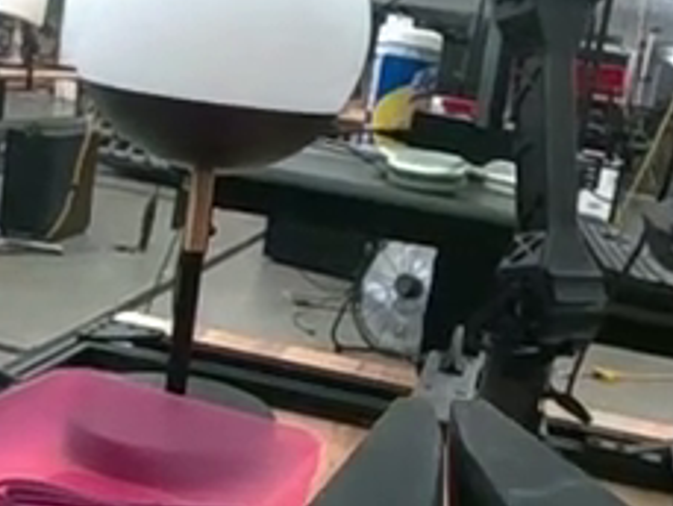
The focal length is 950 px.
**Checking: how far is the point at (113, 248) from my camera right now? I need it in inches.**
179.5 inches

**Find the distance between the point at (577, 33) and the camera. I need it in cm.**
73.1 centimeters

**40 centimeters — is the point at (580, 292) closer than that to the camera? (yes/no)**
no

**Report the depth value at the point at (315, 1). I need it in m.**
0.658 meters

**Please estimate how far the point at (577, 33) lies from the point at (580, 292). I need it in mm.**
200 millimeters

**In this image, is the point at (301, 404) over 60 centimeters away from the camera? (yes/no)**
yes

